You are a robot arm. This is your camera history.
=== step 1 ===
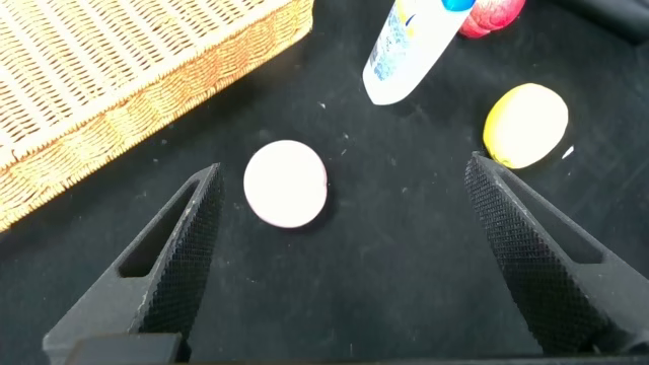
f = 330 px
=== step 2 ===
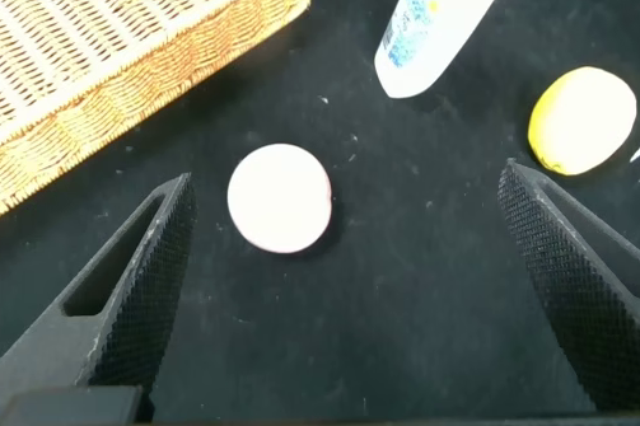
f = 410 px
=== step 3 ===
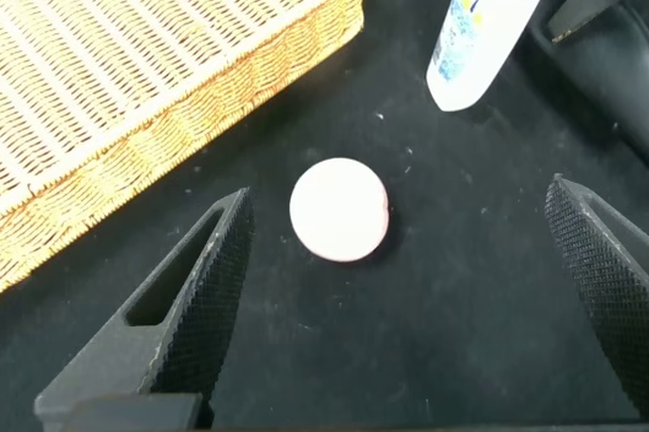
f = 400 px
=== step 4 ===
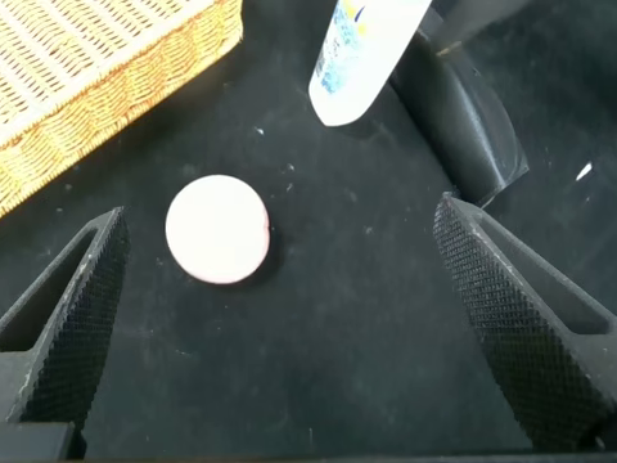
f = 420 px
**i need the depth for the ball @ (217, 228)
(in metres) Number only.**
0.256

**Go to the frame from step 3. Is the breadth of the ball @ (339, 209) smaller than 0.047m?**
no

